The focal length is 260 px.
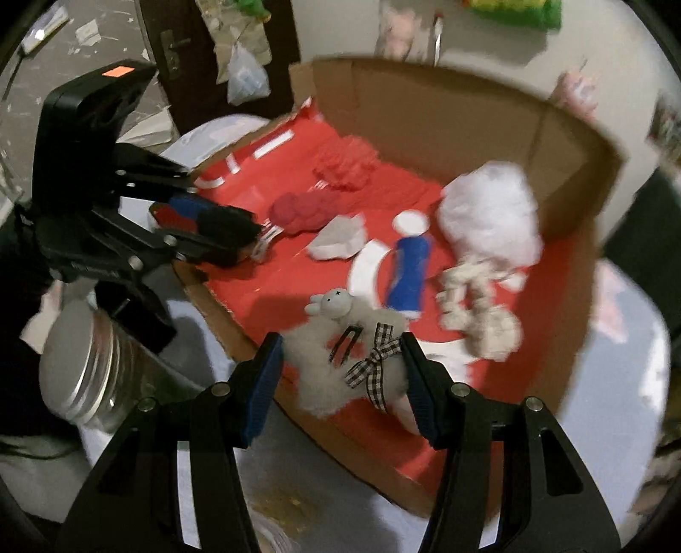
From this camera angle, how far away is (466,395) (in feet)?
0.227

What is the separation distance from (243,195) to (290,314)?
16.3cm

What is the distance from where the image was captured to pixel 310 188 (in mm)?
298

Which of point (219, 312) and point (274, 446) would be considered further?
point (219, 312)

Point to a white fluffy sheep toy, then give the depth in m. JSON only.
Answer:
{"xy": [340, 362], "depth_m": 0.108}

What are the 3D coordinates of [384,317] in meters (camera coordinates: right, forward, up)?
(0.021, 0.118, -0.021)

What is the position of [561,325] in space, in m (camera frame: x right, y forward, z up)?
(0.145, 0.123, -0.035)

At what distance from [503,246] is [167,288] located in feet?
1.024

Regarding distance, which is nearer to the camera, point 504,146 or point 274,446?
point 274,446

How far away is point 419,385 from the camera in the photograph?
3.26 inches

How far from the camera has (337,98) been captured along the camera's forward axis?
0.287 meters

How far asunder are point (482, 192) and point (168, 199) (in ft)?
0.789

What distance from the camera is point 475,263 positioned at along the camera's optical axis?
17.4 cm

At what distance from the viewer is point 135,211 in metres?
0.341

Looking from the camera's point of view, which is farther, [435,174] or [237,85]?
[237,85]

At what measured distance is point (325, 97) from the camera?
0.973ft

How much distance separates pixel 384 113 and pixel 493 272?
210mm

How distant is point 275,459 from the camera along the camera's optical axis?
5.41 inches
